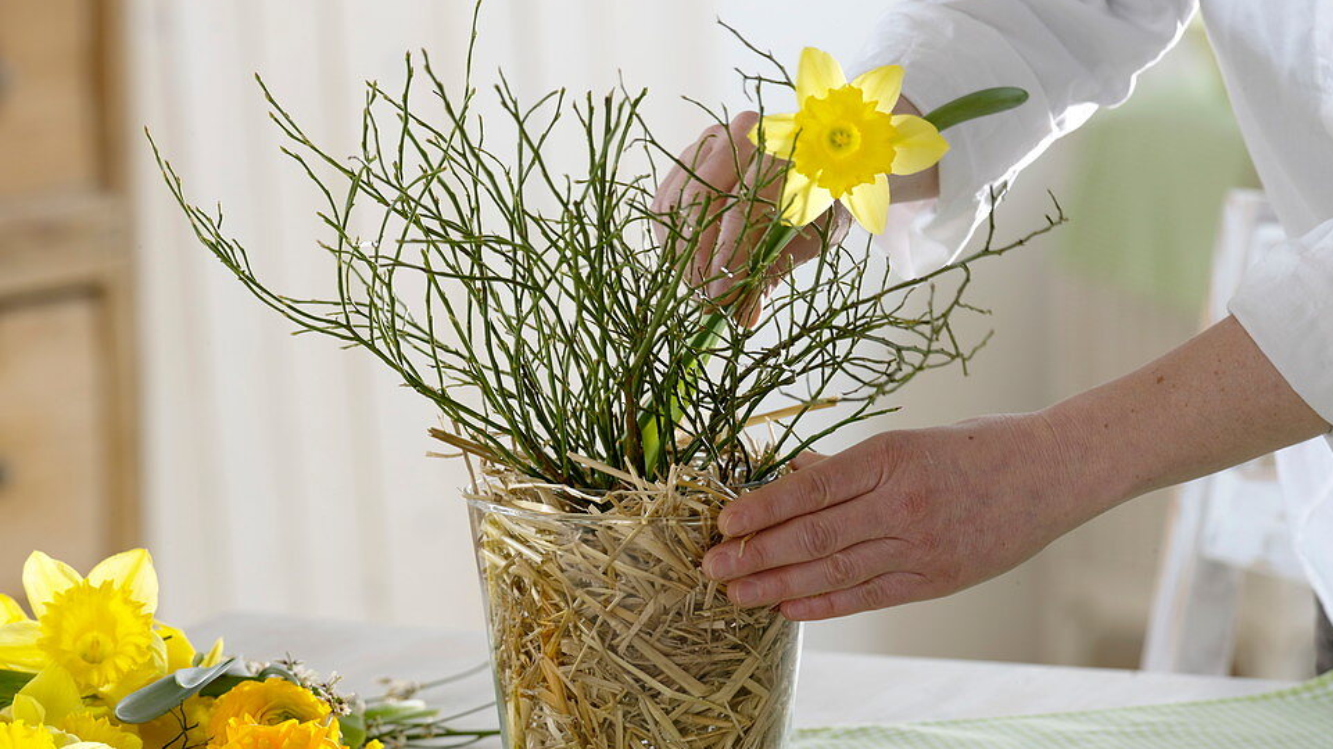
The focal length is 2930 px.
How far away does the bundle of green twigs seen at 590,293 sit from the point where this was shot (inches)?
56.9
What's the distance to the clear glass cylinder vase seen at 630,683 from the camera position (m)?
1.452
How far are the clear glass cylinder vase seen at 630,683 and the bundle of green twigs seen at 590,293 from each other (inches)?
7.7
